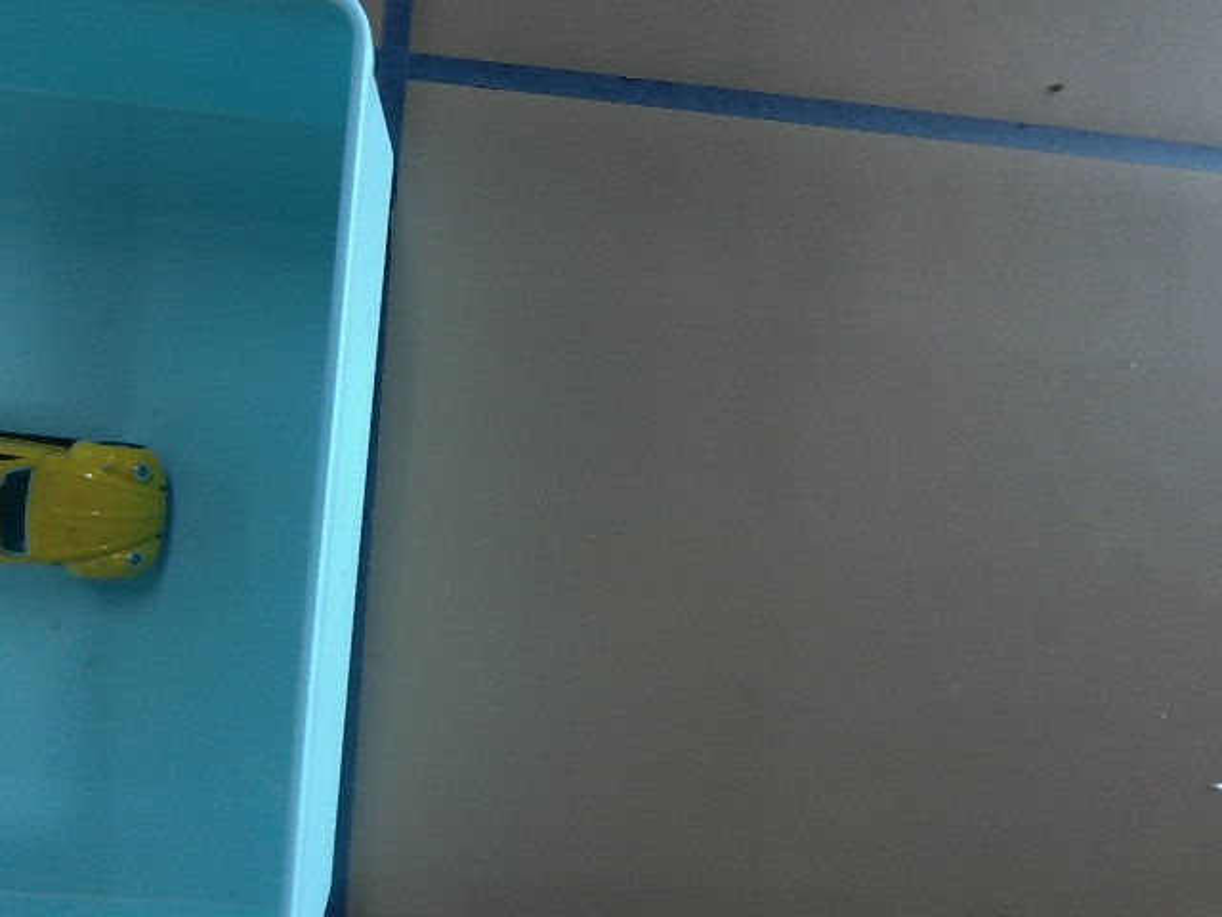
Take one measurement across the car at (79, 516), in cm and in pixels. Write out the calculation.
Actual span ≈ 4.8 cm
Edges: (74, 572), (87, 439)
Span in pixels = √((87 - 74)² + (572 - 439)²) = 134 px
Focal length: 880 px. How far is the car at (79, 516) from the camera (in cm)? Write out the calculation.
Depth = focal length · actual span / span in pixels = 880 · 4.8 / 134 = 31.5 cm
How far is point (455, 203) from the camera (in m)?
0.342
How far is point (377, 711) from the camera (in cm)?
35.1
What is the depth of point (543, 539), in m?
0.354
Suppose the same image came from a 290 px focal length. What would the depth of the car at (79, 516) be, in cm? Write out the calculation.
Depth = focal length · actual span / span in pixels = 290 · 4.8 / 134 = 10.4 cm
